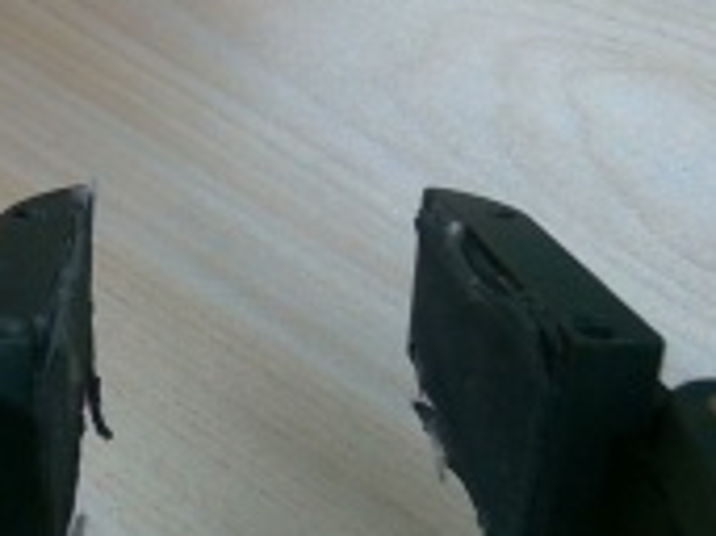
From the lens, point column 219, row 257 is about 6.2in away.
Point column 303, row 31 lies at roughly 6.8in from the camera.
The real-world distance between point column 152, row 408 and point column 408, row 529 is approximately 1.8in.
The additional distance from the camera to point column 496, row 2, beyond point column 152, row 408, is 0.9in.
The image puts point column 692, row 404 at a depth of 3.0in.
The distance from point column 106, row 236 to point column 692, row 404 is 4.3in.
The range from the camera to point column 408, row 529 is 5.8in.
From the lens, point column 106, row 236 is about 6.3in away.
